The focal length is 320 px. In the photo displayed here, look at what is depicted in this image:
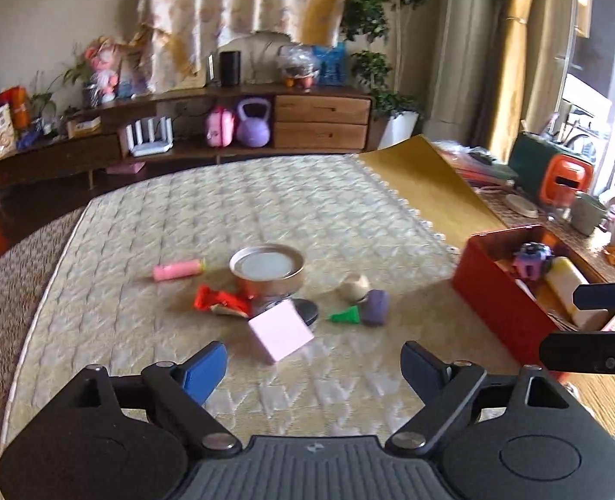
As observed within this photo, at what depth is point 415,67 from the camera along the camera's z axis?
161.6 cm

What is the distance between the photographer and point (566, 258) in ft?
1.07

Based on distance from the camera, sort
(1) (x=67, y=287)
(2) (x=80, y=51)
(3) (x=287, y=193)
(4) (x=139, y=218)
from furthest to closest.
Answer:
(2) (x=80, y=51), (3) (x=287, y=193), (4) (x=139, y=218), (1) (x=67, y=287)

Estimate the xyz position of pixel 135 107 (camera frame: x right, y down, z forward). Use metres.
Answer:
(-0.945, -0.797, 1.475)

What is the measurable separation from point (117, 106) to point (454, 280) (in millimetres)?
1789

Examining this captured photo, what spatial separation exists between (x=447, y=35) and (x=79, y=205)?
2.20m

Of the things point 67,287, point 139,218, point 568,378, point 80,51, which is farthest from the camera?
point 80,51

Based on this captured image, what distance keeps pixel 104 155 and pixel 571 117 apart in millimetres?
2717

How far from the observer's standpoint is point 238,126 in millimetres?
1606

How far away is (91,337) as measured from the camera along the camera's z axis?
10.03 inches

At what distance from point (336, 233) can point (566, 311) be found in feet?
1.06

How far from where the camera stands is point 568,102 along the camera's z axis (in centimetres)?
127.2

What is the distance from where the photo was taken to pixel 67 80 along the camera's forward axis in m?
1.36

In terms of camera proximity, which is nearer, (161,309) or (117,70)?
(161,309)

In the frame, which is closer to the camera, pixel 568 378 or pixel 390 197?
pixel 568 378

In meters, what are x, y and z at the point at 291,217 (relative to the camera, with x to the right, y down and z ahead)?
(-0.022, -0.046, 0.452)

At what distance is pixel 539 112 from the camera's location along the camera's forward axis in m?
1.33

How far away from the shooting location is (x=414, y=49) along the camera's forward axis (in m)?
1.55

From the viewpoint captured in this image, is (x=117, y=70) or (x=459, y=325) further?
(x=117, y=70)

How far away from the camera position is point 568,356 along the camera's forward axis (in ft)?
0.33

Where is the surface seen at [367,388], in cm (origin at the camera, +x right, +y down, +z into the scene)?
(4.8, 11.1, 24.1)

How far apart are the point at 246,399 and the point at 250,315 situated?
3.39 inches

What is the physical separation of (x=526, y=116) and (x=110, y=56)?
2.35 m
